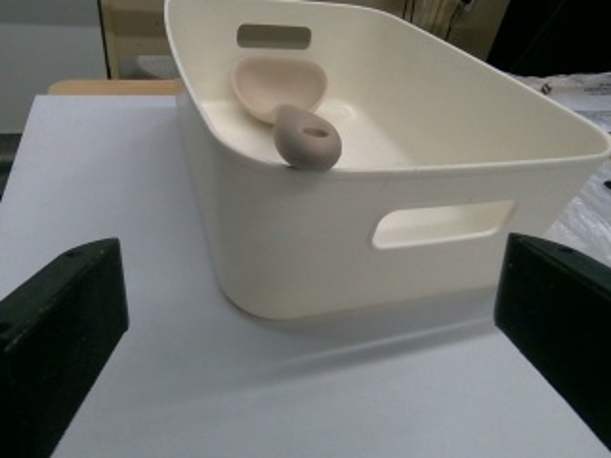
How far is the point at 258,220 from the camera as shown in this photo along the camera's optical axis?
0.16m

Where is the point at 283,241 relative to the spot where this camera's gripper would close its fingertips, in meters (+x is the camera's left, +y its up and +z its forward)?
(0.008, 0.002, 0.054)

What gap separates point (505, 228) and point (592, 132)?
71 mm

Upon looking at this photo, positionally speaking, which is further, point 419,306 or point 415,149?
point 415,149

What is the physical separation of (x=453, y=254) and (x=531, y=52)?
1.49 metres

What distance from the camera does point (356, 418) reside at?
176mm

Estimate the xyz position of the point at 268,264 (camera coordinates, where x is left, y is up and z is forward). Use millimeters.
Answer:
(16, -15, 178)

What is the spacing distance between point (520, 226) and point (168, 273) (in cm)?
18.0

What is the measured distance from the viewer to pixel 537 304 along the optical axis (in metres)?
0.09

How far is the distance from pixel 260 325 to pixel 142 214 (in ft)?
0.36

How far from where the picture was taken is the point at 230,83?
38.2 cm

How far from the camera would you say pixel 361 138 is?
0.38 meters

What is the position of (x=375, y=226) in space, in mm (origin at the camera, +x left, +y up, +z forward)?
(-28, 1, 172)

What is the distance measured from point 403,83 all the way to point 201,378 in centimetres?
29.6

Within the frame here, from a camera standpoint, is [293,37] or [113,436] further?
[293,37]

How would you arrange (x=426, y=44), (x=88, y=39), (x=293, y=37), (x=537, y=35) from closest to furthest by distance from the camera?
(x=426, y=44) < (x=293, y=37) < (x=88, y=39) < (x=537, y=35)

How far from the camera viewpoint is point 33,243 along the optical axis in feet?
0.72

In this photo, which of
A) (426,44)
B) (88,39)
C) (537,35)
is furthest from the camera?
(537,35)

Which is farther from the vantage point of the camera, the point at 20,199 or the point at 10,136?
the point at 10,136

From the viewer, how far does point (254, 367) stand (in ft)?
0.61

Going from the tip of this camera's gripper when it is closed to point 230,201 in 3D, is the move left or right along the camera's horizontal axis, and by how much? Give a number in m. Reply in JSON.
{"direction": "left", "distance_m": 0.029}

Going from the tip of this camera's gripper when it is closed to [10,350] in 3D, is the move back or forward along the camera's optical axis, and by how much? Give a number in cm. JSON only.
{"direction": "back", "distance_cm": 5.8}

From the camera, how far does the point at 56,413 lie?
6.7 centimetres

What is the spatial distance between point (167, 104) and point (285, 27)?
0.428 ft

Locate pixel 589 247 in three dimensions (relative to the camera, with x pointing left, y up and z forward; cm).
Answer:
(-19.6, -1.3, 30.6)

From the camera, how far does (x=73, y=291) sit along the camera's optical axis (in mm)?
73

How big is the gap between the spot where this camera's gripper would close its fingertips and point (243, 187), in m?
0.05
